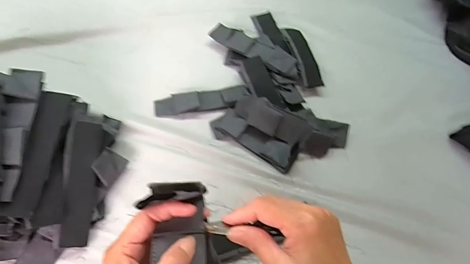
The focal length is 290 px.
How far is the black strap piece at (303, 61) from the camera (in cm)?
62.9
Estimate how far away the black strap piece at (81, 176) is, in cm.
43.7
